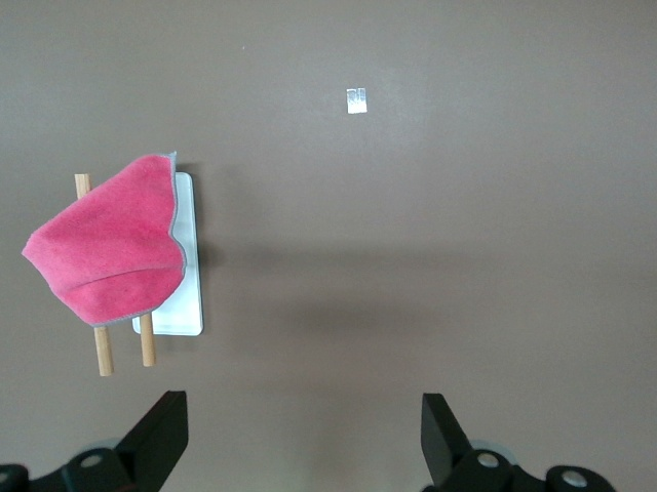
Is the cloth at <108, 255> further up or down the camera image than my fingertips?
Up.

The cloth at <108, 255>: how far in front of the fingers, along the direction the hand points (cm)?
About 27.0 cm.

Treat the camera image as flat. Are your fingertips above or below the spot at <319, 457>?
Above.

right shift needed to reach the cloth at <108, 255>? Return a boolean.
False

